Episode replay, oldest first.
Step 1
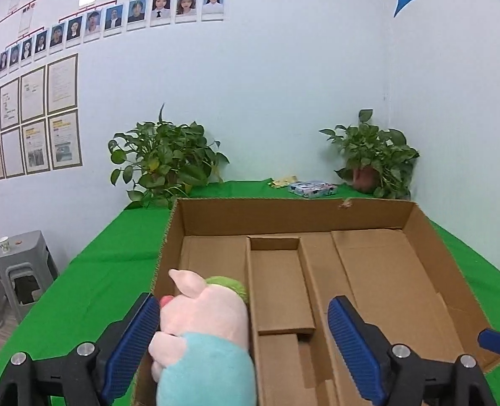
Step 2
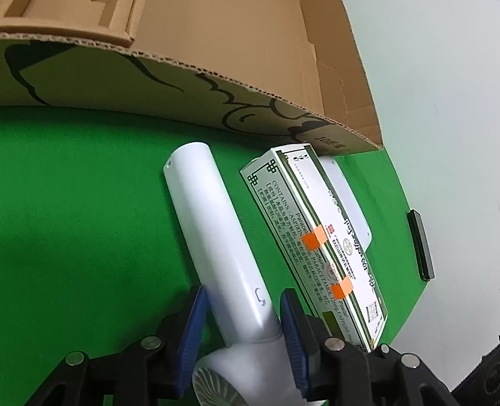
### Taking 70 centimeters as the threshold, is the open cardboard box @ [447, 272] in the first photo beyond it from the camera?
No

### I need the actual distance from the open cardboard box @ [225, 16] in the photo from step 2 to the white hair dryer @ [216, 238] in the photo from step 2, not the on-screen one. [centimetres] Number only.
23.9

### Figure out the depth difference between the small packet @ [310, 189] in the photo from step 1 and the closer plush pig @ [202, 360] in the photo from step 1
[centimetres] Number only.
92.0

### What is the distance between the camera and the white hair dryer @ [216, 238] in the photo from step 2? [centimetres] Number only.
12.9

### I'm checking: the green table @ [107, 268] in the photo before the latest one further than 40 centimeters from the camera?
Yes

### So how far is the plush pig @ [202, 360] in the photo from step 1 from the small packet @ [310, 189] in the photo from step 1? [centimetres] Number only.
99.2

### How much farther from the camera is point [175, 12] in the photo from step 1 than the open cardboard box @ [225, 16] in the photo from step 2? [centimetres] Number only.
86.0

